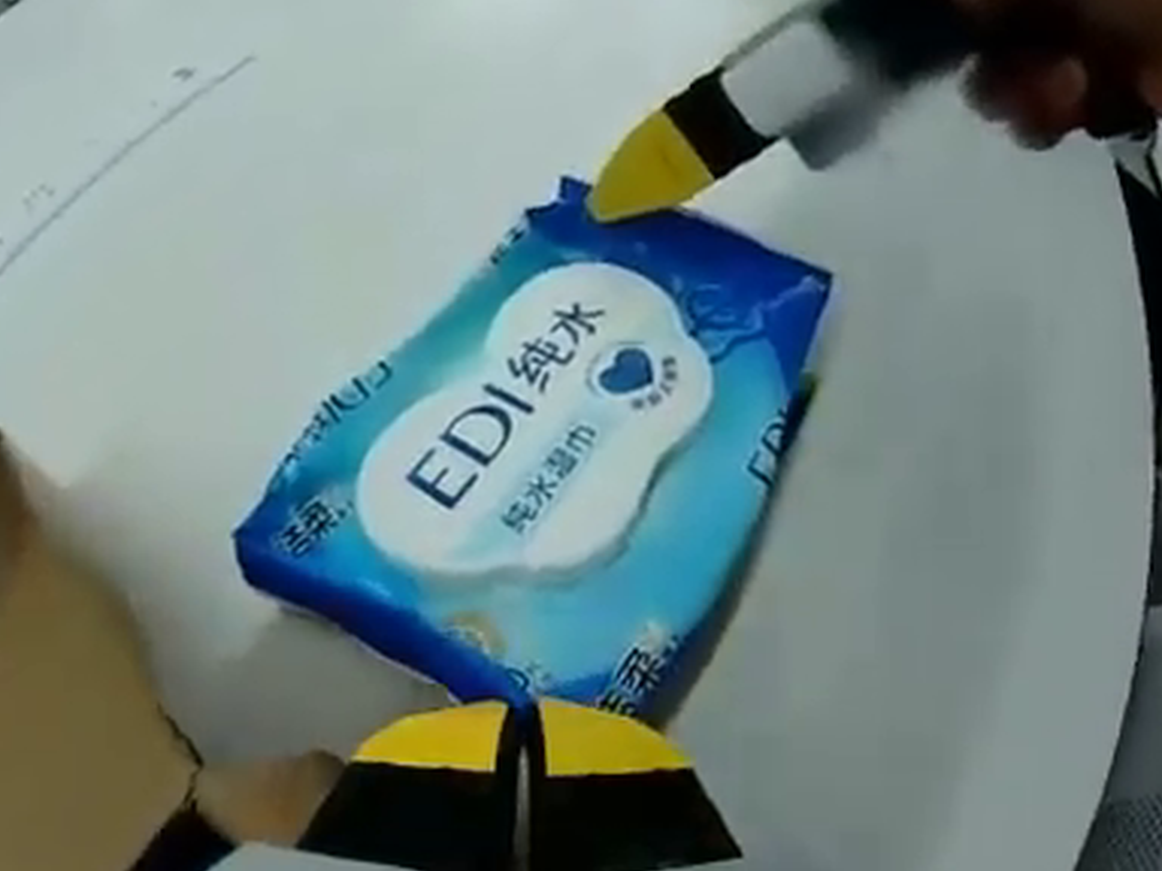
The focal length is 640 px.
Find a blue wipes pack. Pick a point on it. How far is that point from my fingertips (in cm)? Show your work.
Where the fingertips would meet: at (513, 654), depth: about 12.4 cm
Blue wipes pack: at (528, 503), depth: about 15.9 cm
Forward = object depth - fingertip depth = 15.9 - 12.4 = 3.5 cm
Right of the fingertips: about 0.3 cm
Down from the fingertips: about -2.7 cm
Total distance = sqrt(forward^2 + right^2 + down^2) = sqrt(3.5^2 + 0.3^2 + (-2.7)^2) = 4.4 cm
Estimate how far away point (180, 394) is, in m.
0.22
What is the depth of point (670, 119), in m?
0.16
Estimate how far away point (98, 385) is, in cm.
22.0
